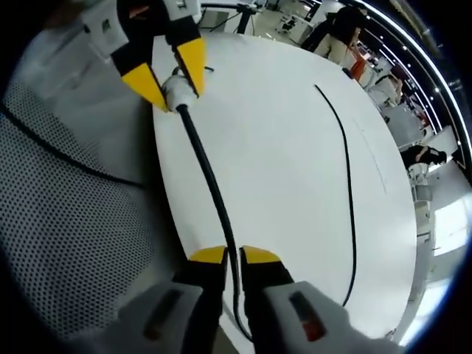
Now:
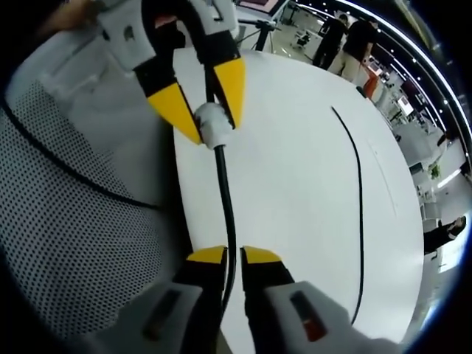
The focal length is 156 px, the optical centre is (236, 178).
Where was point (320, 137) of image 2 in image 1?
[303, 114]
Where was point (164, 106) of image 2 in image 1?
[136, 82]
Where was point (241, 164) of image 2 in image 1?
[220, 141]
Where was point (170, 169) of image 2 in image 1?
[150, 152]
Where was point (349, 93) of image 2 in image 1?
[334, 74]
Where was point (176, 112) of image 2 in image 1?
[147, 86]
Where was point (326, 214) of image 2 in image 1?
[312, 190]
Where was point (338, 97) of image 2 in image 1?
[322, 77]
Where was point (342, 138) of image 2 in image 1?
[327, 115]
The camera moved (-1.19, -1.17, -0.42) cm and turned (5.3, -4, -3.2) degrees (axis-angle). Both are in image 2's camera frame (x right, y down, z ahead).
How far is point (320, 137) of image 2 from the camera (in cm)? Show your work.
Same point in image 1: (303, 114)
Lens distortion: too large to triangulate
Estimated depth ≈ 30.1 cm
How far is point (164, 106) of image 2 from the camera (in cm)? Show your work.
Same point in image 1: (136, 82)
Lens distortion: too large to triangulate
Estimated depth ≈ 8.5 cm
